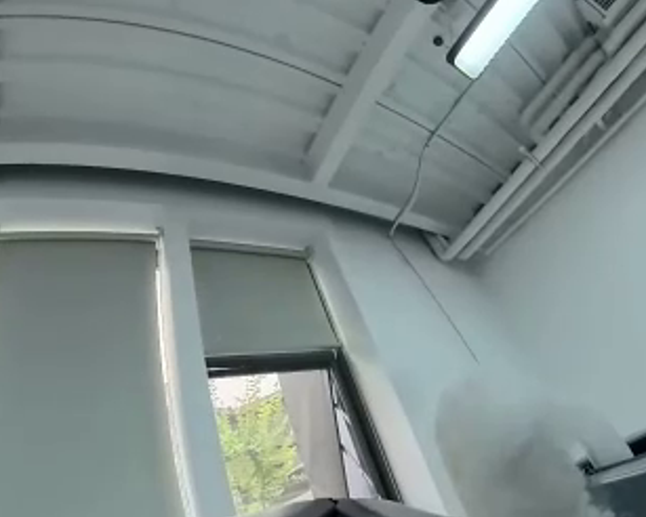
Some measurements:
Can you see whether the surface at x=83, y=194 or the surface at x=196, y=476 is farther from the camera?
=> the surface at x=83, y=194
I need to know which of the surface at x=588, y=181 and the surface at x=253, y=108 is farther from the camera.
=> the surface at x=588, y=181
Depth reading at the surface at x=194, y=175? In cm, please. Say it as you would aloud.
=> one hundred forty-two centimetres
Find the depth of the surface at x=247, y=57. In cm, please. Say it as you would aloud.
=> one hundred thirty-one centimetres
